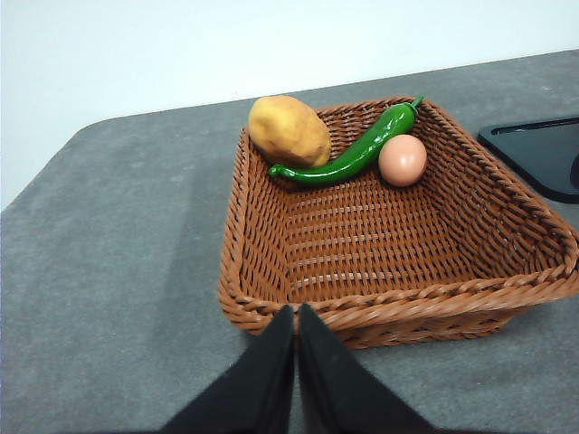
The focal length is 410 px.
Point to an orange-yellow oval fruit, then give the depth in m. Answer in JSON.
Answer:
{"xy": [289, 131], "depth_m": 0.357}

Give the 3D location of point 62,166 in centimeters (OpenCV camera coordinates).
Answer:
(-30.7, -6.7, 54.4)

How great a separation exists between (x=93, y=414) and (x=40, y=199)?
0.32 meters

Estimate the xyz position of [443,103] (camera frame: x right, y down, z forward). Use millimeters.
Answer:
(207, -161, 581)

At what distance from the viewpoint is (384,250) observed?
0.31 m

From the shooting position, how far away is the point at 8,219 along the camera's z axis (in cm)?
43.7

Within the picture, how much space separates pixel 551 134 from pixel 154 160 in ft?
1.54

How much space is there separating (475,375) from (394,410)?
0.19m

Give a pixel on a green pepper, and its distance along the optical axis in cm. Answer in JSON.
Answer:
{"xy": [357, 154], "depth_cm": 39.3}

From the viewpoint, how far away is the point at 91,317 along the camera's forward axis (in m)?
0.30

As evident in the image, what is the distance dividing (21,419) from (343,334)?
7.55 inches

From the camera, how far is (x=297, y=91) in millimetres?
697

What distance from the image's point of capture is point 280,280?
0.29m

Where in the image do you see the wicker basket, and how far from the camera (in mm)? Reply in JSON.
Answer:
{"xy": [398, 298], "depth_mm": 199}

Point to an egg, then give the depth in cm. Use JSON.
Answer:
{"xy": [403, 159], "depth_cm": 36.0}

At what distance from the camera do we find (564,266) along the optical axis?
0.20 metres

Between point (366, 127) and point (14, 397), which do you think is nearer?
point (14, 397)

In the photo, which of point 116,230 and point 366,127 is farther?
point 366,127

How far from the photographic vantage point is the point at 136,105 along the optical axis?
678 millimetres

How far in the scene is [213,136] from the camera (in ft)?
1.88

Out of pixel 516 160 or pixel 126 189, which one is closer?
pixel 516 160
